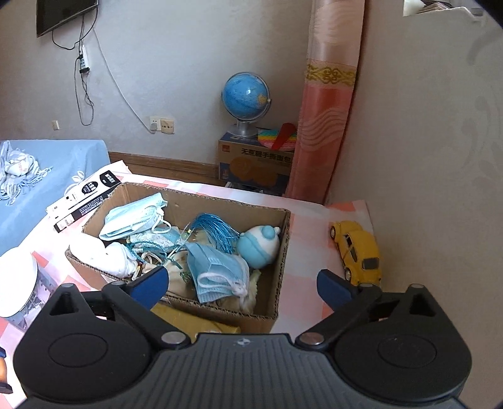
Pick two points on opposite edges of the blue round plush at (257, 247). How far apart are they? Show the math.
Physical size ≈ 4.8 cm
Edges: (257, 269), (258, 226)
Size in pixels = √((258 − 257)² + (269 − 226)²) = 43 px
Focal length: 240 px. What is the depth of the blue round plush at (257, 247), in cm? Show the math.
Depth = focal length × physical size / size in pixels = 240 × 4.8 / 43 = 26.8 cm
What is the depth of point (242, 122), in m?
1.00
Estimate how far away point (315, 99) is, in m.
0.59
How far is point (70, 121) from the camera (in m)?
1.32
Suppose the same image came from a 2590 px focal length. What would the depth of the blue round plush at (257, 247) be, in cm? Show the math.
Depth = focal length × physical size / size in pixels = 2590 × 4.8 / 43 = 289.1 cm
